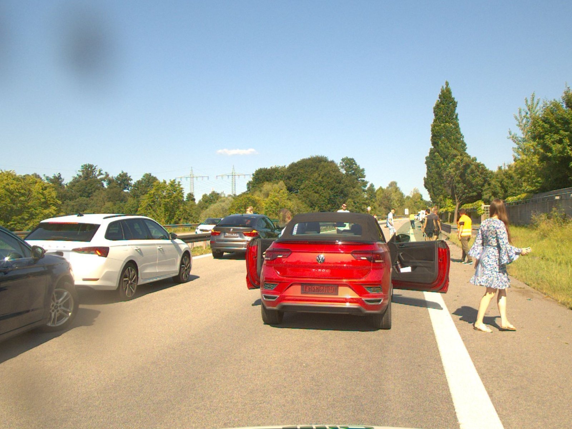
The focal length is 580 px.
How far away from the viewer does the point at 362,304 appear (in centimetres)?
725

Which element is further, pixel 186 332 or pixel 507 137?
pixel 507 137

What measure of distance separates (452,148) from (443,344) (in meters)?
58.0

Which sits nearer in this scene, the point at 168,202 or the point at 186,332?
the point at 186,332

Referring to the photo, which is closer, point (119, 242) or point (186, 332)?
point (186, 332)

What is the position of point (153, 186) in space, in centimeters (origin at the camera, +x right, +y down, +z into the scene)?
(-1732, -345, 7566)

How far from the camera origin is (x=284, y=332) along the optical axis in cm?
734

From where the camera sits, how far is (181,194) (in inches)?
2986

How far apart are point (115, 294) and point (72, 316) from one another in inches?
91.3

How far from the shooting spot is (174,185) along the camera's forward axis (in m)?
75.8

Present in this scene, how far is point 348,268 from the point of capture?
7.31m

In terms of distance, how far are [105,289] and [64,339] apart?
2.34 meters

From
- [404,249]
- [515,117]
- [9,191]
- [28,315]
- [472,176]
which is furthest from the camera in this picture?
[472,176]

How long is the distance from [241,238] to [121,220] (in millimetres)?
8653

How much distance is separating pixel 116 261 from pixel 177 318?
1966 millimetres

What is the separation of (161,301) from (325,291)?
3898 millimetres

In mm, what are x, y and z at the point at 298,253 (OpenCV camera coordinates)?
(158, 479, 7400)

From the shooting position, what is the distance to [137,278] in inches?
408

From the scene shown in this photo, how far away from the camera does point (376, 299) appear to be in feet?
23.6

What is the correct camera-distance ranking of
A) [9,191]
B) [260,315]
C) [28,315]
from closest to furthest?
[28,315] → [260,315] → [9,191]

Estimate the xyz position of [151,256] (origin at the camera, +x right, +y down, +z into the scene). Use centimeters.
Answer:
(-256, 75, 1101)

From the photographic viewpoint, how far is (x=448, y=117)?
63001 mm

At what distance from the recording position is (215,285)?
12264 mm
